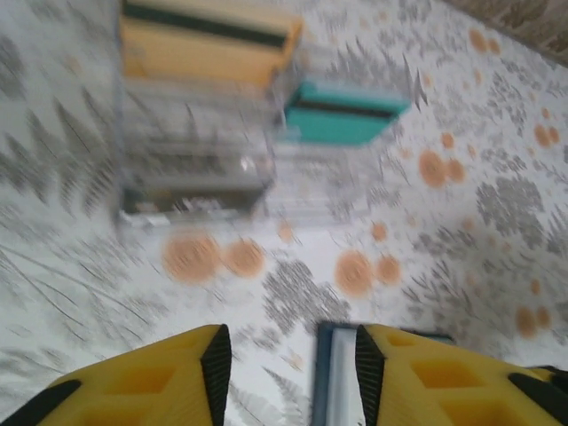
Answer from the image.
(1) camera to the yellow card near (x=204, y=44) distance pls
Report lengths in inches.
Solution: 7.3 inches.
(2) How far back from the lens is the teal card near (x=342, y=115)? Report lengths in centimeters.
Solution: Somewhere near 24.3 centimeters.
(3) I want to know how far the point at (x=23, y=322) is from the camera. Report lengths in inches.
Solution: Looks like 7.9 inches.
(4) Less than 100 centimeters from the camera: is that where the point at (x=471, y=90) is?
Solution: yes
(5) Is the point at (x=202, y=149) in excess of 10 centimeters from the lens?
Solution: yes
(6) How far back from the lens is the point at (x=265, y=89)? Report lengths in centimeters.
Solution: Roughly 21.9 centimeters from the viewpoint.
